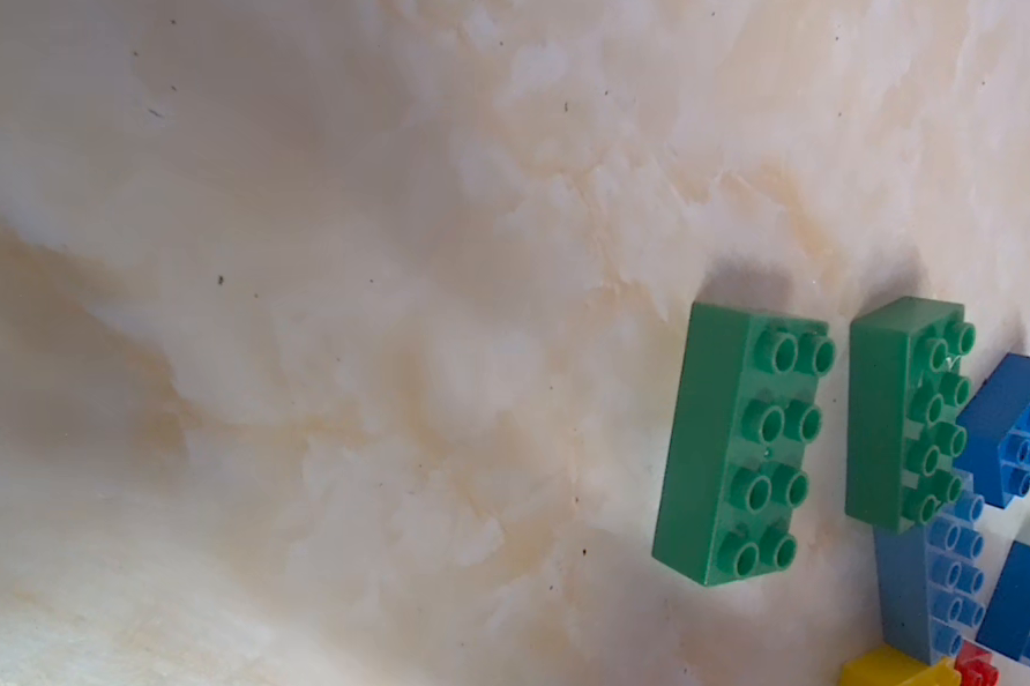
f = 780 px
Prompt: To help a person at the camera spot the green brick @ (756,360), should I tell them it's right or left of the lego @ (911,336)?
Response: Left

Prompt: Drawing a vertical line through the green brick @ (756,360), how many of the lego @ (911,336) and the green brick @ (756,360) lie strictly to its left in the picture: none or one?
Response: None

